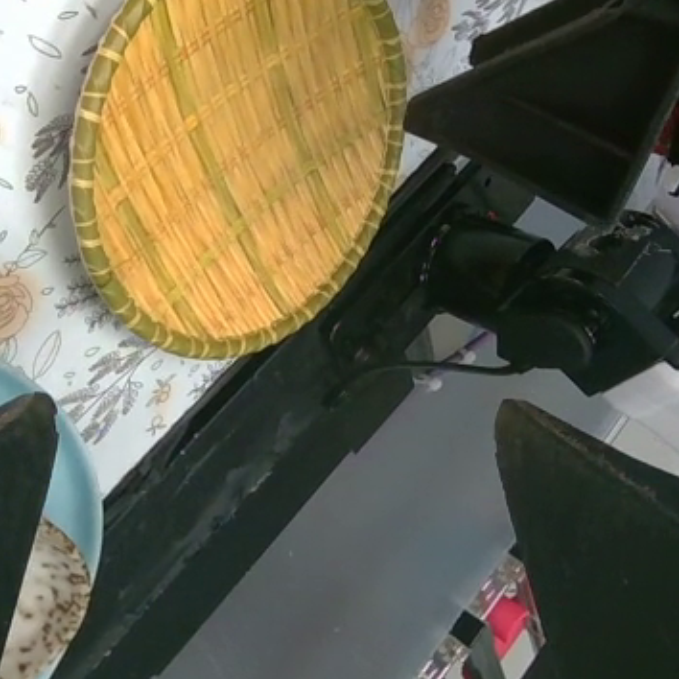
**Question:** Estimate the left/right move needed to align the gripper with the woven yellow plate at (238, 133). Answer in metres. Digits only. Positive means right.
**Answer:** -0.017

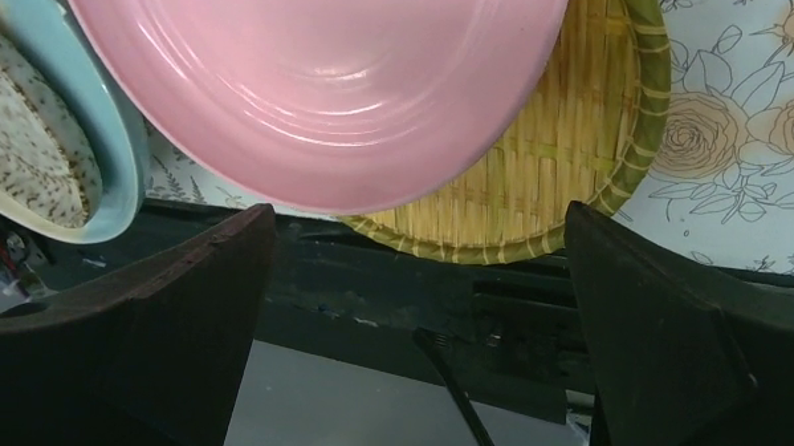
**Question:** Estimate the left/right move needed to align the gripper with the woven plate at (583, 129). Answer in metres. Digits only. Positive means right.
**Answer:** 0.060

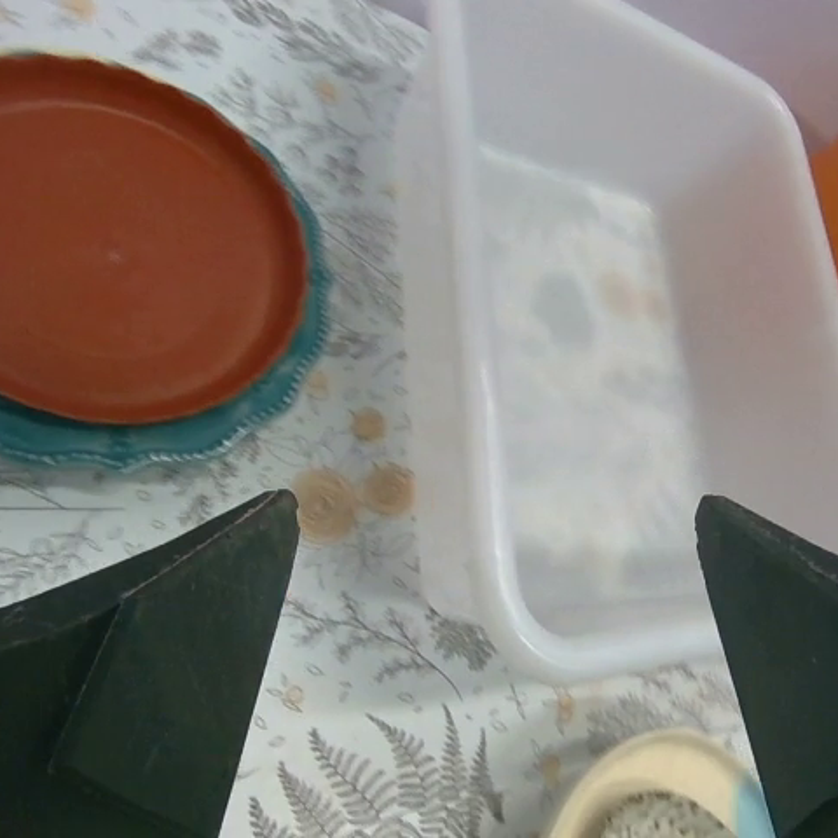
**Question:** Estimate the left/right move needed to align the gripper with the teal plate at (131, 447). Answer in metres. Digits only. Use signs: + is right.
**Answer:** -0.158

